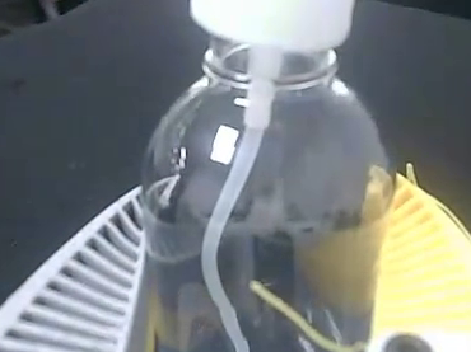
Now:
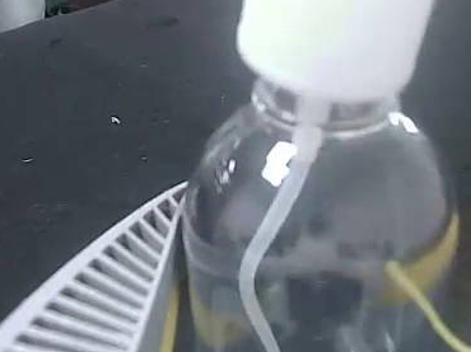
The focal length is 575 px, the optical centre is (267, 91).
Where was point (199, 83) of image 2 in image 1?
[52, 137]
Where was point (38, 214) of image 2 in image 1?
out of view
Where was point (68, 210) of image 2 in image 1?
out of view
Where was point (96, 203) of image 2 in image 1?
out of view
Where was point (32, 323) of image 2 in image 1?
on the gripper
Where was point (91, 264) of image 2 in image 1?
on the gripper
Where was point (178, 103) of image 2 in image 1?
[34, 163]
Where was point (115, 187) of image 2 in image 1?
out of view
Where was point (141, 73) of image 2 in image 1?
out of view
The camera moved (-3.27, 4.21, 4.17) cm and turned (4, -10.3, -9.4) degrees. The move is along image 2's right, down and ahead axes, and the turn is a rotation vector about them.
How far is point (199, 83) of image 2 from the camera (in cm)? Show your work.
Match in image 1: (52, 137)
Lens distortion: small
With the camera's turn undone = (52, 137) rotated by (-4, 10.3, 9.4) degrees = (155, 148)
Disparity in y = 148 − 83 = 65 px
Pixels from centre = 148 − 91 = 57 px
Depth = (focal length × move down − pixels from centre × move ahead) ÷ disparity = (575 × 4.21 − 57 × 4.17) ÷ 65 = (2420.75 − 237.69) ÷ 65 = 2183.06 ÷ 65 = 33.6 cm
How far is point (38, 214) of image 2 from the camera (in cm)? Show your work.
Match in image 1: out of view, so can't triangulate
Estimated depth ≈ 23.0 cm
